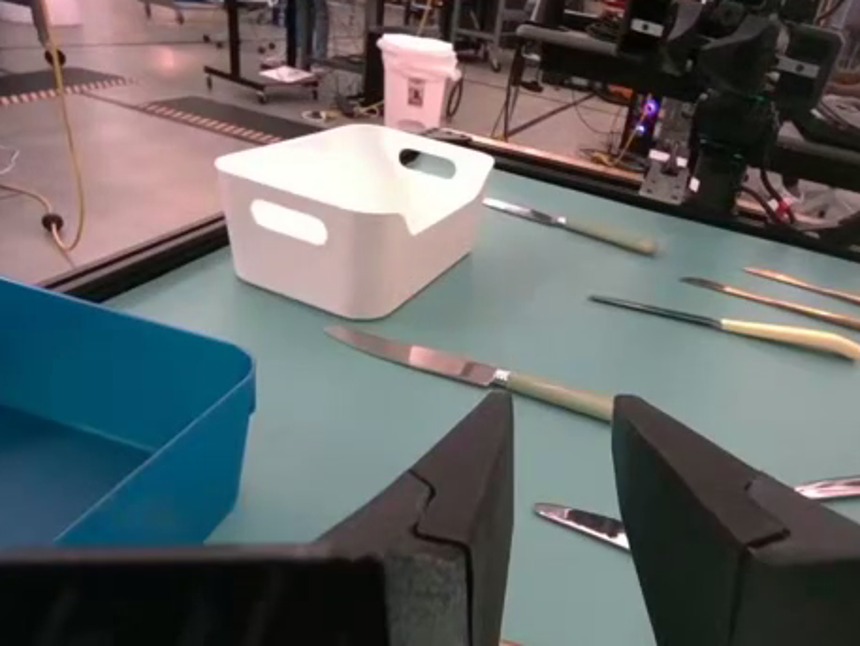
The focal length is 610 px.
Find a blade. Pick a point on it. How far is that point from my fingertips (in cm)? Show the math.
Where the fingertips would meet: pixel (566, 419), depth: about 11.0 cm
Blade: pixel (418, 356), depth: about 37.3 cm
Ahead = object depth - fingertip depth = 37.3 - 11.0 = 26.3 cm
Right of the fingertips: about -6.6 cm
Down from the fingertips: about 0.8 cm
Total distance = sqrt(ahead^2 + right^2 + down^2) = sqrt(26.3^2 + (-6.6)^2 + 0.8^2) = 27.1 cm
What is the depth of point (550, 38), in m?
1.041
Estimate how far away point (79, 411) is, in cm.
27.8
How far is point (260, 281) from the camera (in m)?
0.414
